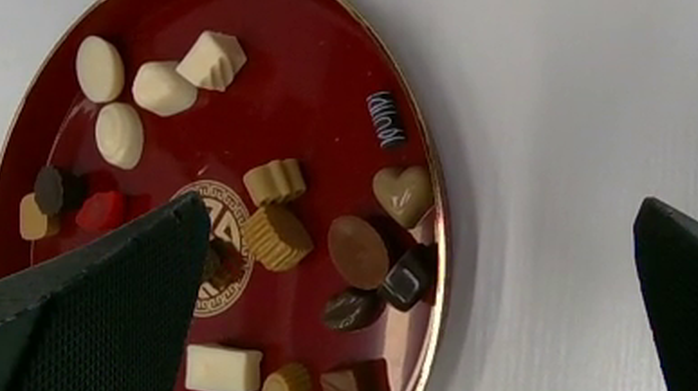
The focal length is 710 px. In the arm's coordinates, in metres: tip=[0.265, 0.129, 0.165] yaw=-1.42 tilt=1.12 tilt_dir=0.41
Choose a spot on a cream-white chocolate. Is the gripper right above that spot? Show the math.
Cream-white chocolate: pixel (215, 58)
Spot straight below the gripper: (600, 236)
Gap right in the image ≈ -0.180 m
Gap up in the image ≈ 0.087 m
Image right, in the arm's axes = (cos(yaw), sin(yaw)) = (cos(-1.42), sin(-1.42)) = (0.150, -0.989)
Image up, in the arm's axes = (-sin(yaw), cos(yaw)) = (0.989, 0.150)
Move = gap right × image right + gap up × image up = -0.180 × (0.150, -0.989) + 0.087 × (0.989, 0.150) = (0.059, 0.191) m
New position = tip + move = (0.265, 0.129) + (0.059, 0.191) = (0.324, 0.320) m
Length of the move = √(0.059² + 0.191²) = 0.200 m
Lined up (within 0.02 m)? 0.200 ≥ 0.02, so no
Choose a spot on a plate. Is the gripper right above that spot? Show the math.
Plate: pixel (294, 103)
Spot straight below the gripper: (600, 236)
Gap right in the image ≈ -0.149 m
Gap up in the image ≈ 0.066 m
Image right, in the arm's axes = (cos(yaw), sin(yaw)) = (cos(-1.42), sin(-1.42)) = (0.150, -0.989)
Image up, in the arm's axes = (-sin(yaw), cos(yaw)) = (0.989, 0.150)
Move = gap right × image right + gap up × image up = -0.149 × (0.150, -0.989) + 0.066 × (0.989, 0.150) = (0.043, 0.157) m
New position = tip + move = (0.265, 0.129) + (0.043, 0.157) = (0.308, 0.286) m
Length of the move = √(0.043² + 0.157²) = 0.163 m
Lined up (within 0.02 m)? 0.163 ≥ 0.02, so no
